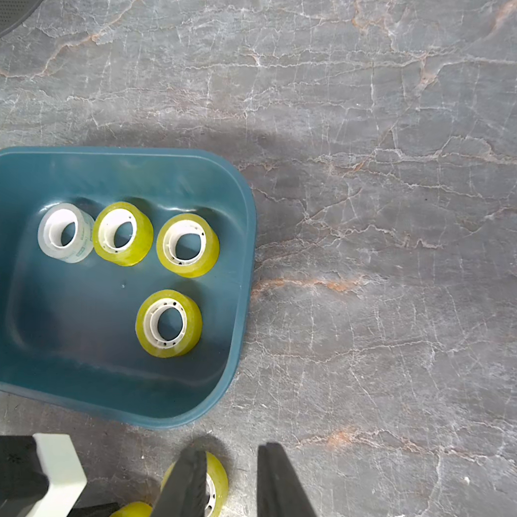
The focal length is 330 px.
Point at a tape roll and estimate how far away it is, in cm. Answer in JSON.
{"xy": [164, 301], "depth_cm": 25.9}
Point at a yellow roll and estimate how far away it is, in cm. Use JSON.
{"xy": [184, 225], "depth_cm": 26.7}
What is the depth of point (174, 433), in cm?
25.8
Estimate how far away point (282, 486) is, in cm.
7.4
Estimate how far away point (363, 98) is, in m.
0.265
